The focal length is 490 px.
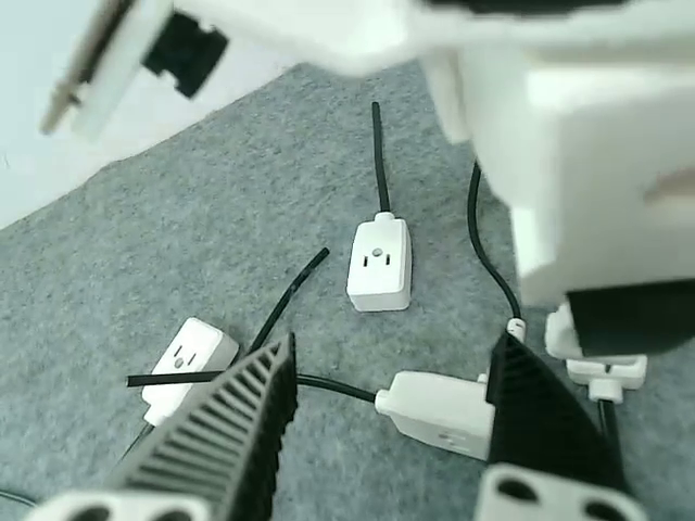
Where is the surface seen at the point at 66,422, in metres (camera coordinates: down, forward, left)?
(0.093, 0.284, 0.161)

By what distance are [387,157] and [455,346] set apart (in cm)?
15.0

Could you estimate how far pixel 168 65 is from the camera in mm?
87

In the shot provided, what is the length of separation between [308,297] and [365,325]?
0.041 meters

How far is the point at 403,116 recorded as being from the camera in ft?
1.156

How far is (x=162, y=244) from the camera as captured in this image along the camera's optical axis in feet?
1.166

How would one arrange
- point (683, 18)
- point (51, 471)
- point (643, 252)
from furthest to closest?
point (51, 471)
point (643, 252)
point (683, 18)

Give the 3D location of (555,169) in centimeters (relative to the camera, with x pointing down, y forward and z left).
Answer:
(-1.1, 5.7, -2.4)

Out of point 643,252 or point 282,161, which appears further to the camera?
point 282,161

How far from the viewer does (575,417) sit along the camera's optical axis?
0.299ft

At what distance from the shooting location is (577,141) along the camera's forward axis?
0.173 ft

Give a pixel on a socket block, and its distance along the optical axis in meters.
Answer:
(440, 410), 0.188 meters

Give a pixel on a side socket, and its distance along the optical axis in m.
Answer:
[187,356], 0.256 m

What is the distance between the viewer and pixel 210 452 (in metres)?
0.082

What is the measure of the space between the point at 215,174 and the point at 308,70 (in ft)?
0.434

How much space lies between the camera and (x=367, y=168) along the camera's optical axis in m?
0.331

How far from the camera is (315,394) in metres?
0.241

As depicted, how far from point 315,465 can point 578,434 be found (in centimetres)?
15.6

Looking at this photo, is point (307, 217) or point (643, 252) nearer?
point (643, 252)
